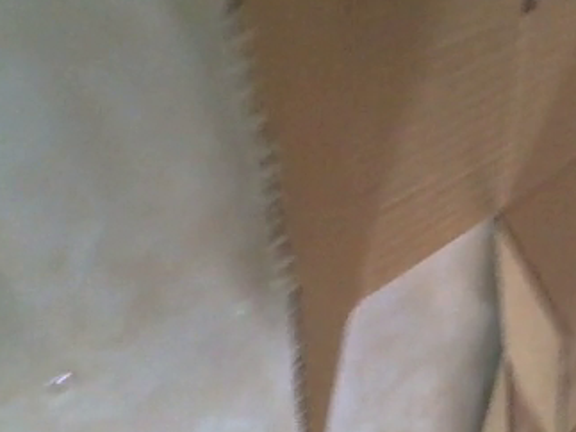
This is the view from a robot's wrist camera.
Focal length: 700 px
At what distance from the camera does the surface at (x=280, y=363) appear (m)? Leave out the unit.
0.160
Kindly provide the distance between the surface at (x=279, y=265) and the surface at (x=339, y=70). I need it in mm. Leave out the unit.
40
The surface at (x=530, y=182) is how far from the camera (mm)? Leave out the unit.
196
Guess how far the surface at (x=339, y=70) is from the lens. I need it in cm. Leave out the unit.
12.8
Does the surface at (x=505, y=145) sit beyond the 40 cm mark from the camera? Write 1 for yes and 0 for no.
0
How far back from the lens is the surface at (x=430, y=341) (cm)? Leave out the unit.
20.3
